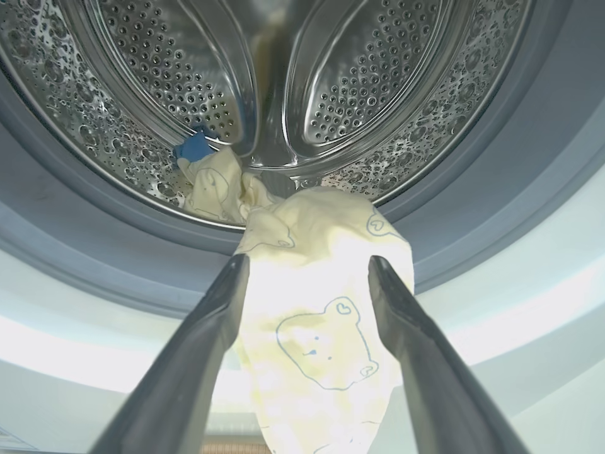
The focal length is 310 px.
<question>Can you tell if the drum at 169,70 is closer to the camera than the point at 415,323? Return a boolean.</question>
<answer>false</answer>
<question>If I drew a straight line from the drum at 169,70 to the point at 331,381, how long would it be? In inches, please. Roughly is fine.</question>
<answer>I get 17 in.</answer>
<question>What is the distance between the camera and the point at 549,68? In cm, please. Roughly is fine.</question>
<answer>The point at 549,68 sits about 14 cm away.</answer>
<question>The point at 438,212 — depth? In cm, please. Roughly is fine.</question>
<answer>Roughly 19 cm.</answer>
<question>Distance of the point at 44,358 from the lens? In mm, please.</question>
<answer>Close to 199 mm.</answer>
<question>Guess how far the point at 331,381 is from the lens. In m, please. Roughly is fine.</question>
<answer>0.21 m from the camera.</answer>
